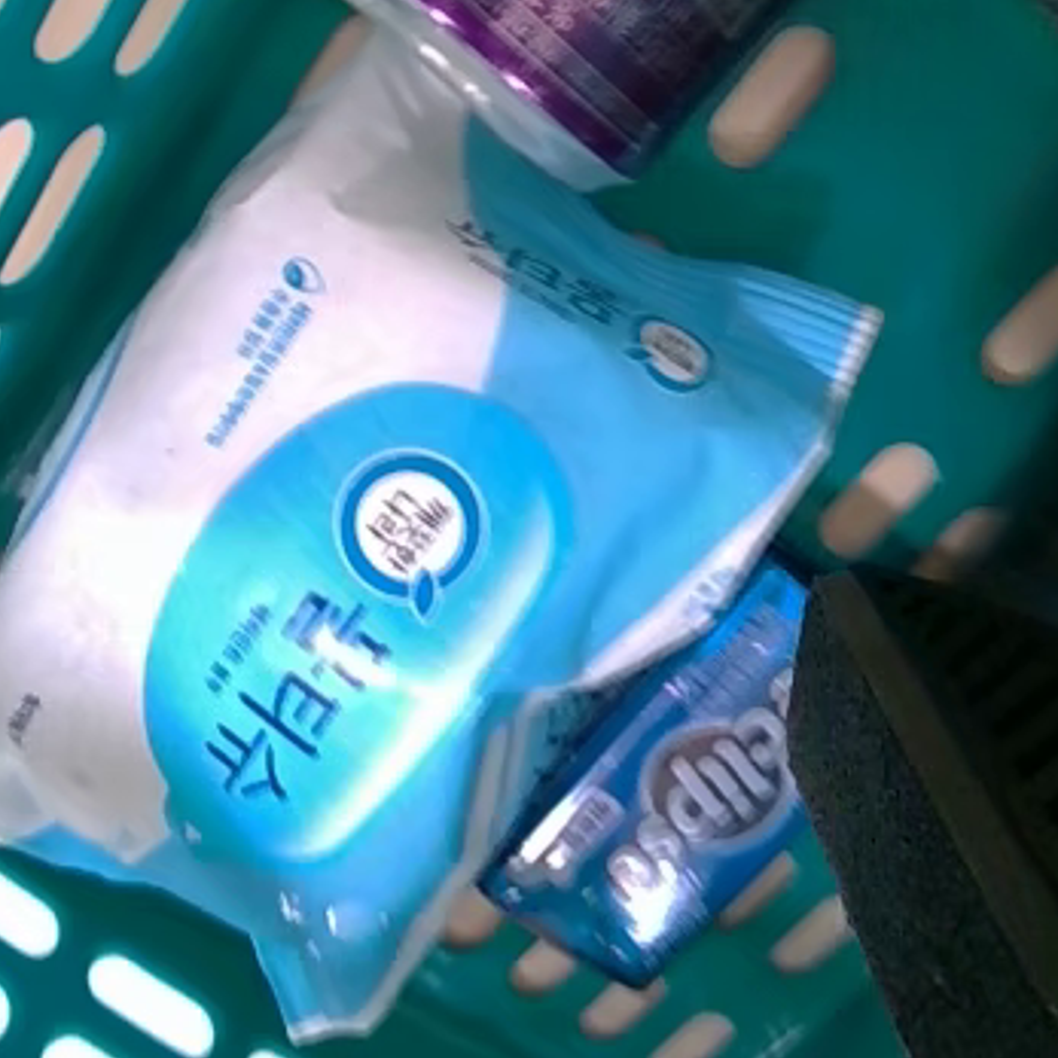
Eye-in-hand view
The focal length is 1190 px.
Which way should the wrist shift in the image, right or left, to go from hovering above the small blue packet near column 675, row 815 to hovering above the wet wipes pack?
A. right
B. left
B
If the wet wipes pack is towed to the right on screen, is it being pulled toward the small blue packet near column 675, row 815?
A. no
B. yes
B
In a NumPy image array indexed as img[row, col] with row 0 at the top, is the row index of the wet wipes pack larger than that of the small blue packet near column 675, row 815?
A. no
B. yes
A
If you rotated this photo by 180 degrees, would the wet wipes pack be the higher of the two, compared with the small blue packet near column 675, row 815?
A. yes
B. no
B
